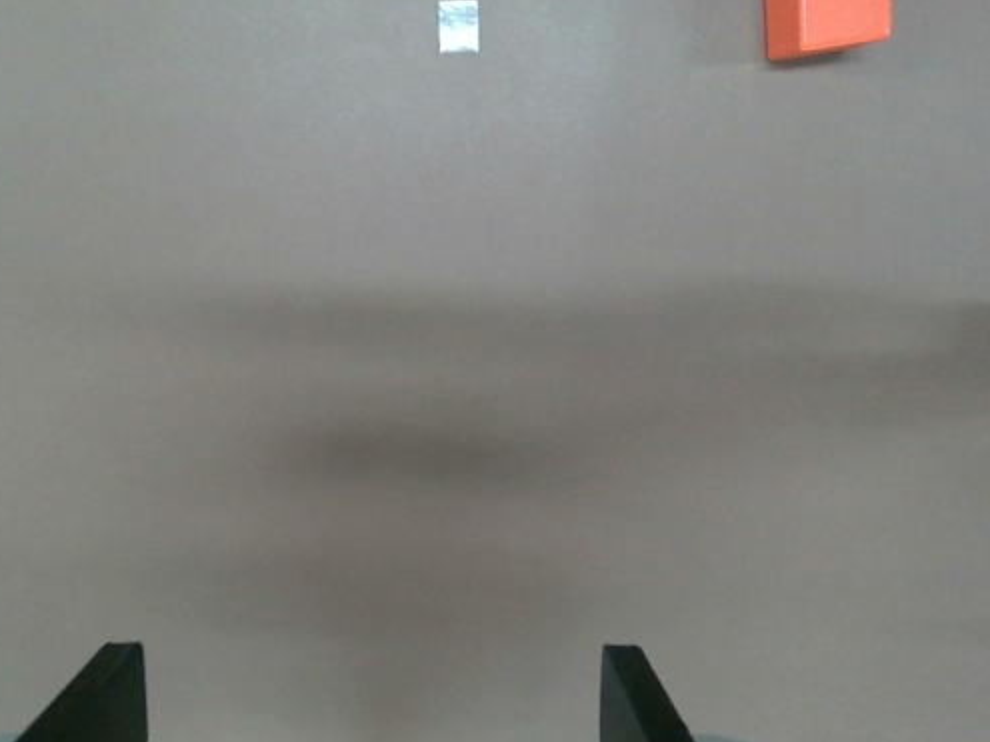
- the orange-red cube left/right of gripper: right
- fingertip plane to the orange-red cube (cm): 27.9
- wrist frame vert delta from the gripper's centerline to the orange-red cube (cm; count up as positive): +24.0
